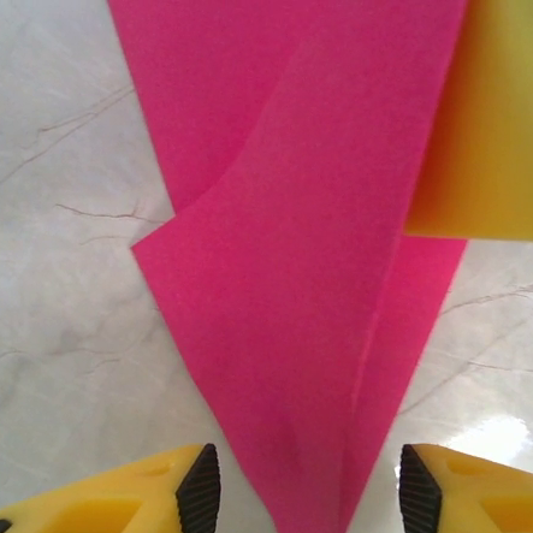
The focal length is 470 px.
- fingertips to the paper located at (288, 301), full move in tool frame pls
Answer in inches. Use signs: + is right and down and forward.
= -0.2, -1.2, 0.6
